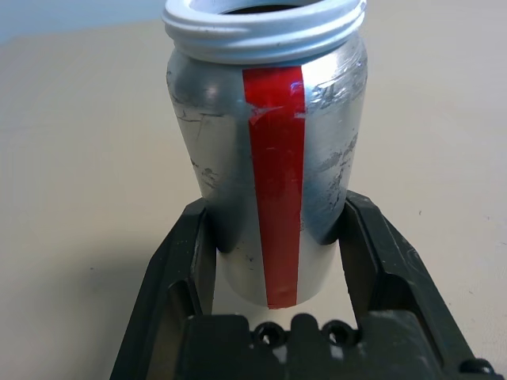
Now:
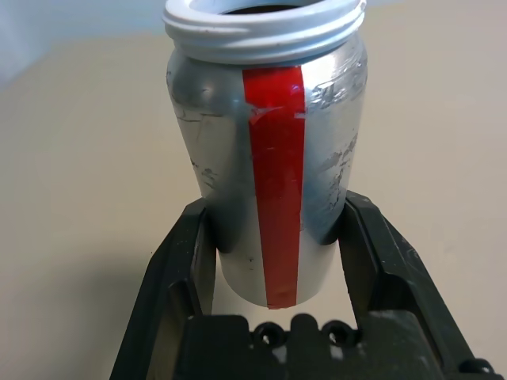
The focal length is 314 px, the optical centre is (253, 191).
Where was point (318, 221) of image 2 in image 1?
on the gripper
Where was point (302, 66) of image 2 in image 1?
moved
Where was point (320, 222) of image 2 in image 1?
on the gripper
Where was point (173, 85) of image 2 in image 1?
on the gripper
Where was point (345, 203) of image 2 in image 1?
on the gripper
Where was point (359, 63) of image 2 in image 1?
on the gripper
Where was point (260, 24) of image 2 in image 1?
moved
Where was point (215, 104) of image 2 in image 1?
on the gripper
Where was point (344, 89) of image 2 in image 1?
on the gripper
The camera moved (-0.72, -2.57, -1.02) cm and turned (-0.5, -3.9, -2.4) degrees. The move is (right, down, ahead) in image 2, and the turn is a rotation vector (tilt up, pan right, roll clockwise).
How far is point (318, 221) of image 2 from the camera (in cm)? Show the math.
In image 1: it moves with the camera, so can't triangulate
Estimated depth: about 9.7 cm
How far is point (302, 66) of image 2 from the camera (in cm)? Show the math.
In image 1: it moved, so can't triangulate
Estimated depth: about 6.6 cm
